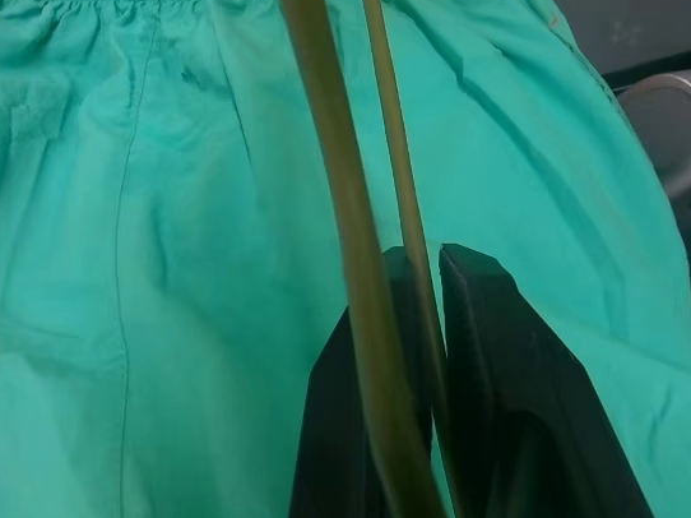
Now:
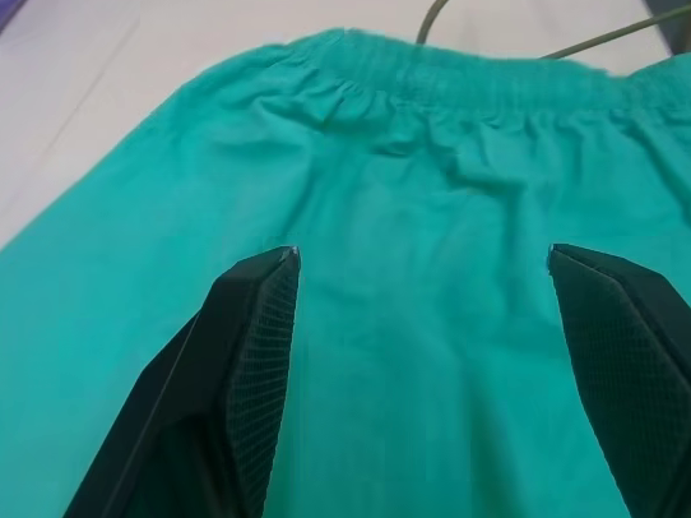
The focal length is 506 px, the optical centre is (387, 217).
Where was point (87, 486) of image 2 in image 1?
on the gripper
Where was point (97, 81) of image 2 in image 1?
out of view
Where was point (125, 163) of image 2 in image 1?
out of view
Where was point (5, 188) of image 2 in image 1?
out of view
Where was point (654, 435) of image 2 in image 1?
on the gripper
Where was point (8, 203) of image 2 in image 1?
out of view
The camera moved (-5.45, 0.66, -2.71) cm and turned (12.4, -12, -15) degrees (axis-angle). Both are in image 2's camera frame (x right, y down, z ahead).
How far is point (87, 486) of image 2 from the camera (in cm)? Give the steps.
Match in image 1: it moves with the camera, so can't triangulate
Estimated depth ~ 5.5 cm
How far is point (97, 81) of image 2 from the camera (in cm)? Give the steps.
Match in image 1: out of view, so can't triangulate
Estimated depth ~ 35.2 cm
